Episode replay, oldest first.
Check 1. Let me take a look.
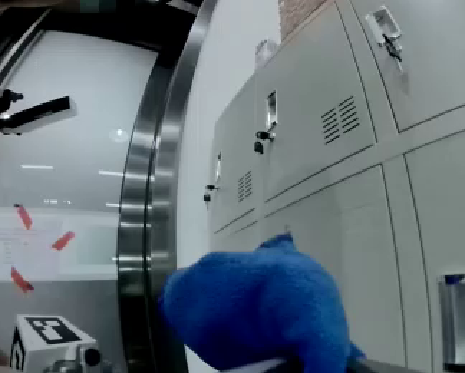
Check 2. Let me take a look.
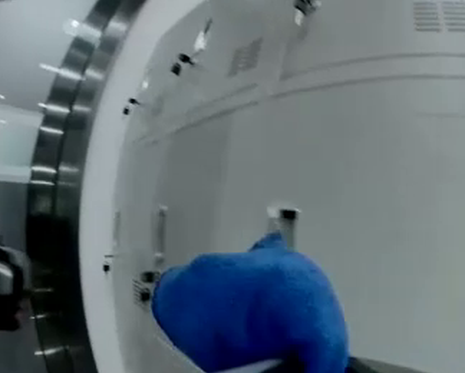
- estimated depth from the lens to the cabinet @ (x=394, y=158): 167mm.
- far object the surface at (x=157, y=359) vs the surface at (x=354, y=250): The surface at (x=157, y=359).
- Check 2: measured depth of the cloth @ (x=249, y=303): 90mm.
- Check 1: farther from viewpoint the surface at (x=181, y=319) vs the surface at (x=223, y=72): The surface at (x=223, y=72).
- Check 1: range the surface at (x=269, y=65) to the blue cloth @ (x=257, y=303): 647mm.
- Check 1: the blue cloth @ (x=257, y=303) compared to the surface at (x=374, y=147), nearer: The blue cloth @ (x=257, y=303).
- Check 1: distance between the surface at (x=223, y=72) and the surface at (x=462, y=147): 1030mm.
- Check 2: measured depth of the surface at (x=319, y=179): 220mm.
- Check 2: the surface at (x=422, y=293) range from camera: 116mm.
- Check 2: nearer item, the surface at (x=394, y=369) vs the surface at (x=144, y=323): The surface at (x=394, y=369).
